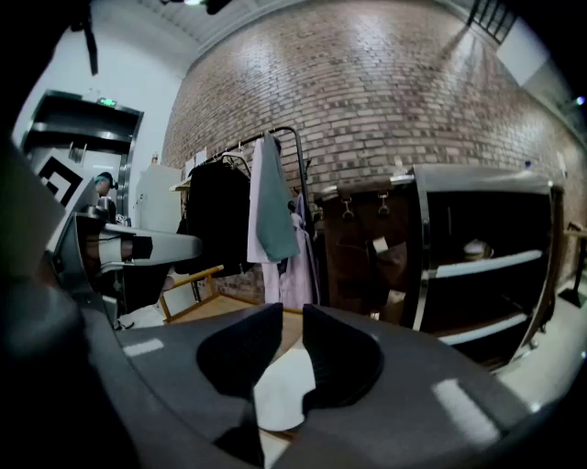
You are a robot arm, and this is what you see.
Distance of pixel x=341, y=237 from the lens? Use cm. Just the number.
43.0
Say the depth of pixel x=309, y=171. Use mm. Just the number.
855
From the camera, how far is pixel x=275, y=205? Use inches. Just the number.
17.7
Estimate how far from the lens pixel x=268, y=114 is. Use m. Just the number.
0.918
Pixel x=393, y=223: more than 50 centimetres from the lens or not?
no
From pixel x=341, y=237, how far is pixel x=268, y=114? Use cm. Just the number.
116.2
